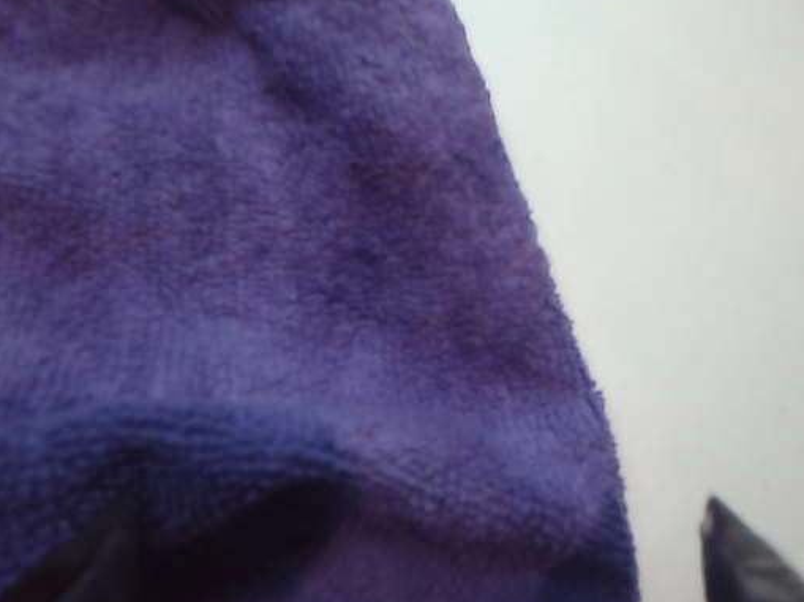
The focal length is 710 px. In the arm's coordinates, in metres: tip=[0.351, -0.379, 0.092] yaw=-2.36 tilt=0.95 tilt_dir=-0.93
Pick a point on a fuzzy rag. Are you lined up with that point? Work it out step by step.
Fuzzy rag: pixel (283, 384)
Going straight down, the gripper lands at: (400, 536)
Gap right in the picture ≈ -0.022 m
Gap up in the picture ≈ 0.023 m
Picture right, in the arm's axes = (cos(yaw), sin(yaw)) = (cos(-2.36), sin(-2.36)) = (-0.710, -0.704)
Picture up, in the arm's axes = (-sin(yaw), cos(yaw)) = (0.704, -0.710)
Move = gap right × picture right + gap up × picture up = -0.022 × (-0.710, -0.704) + 0.023 × (0.704, -0.710) = (0.032, -0.001) m
New position = tip + move = (0.351, -0.379) + (0.032, -0.001) = (0.383, -0.380) m
Length of the move = √(0.032² + (-0.001)²) = 0.032 m
Lined up (within 0.02 m)? 0.032 ≥ 0.02, so no
